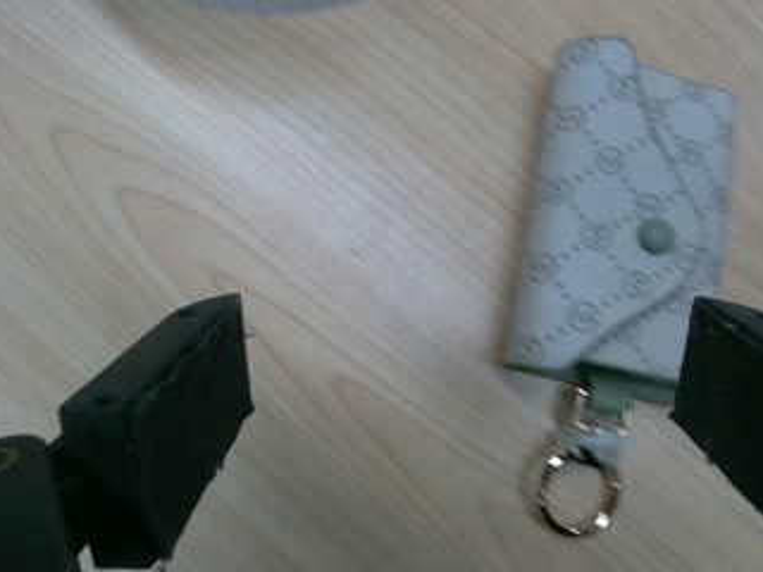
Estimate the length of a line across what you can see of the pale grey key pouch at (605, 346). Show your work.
True size ≈ 14.8 cm
Edge pixels: (572, 535), (654, 71)
Size in pixels = √((654 − 572)² + (535 − 71)²) = 471 px
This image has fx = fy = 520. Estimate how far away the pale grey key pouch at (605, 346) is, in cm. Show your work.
Distance from the camera = focal length × true size / size in pixels = 520 × 14.8 / 471 = 16.3 cm
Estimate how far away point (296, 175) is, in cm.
16.6
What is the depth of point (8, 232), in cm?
15.3
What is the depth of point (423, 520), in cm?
15.2
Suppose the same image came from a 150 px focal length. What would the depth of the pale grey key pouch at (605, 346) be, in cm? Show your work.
Distance from the camera = focal length × true size / size in pixels = 150 × 14.8 / 471 = 4.7 cm
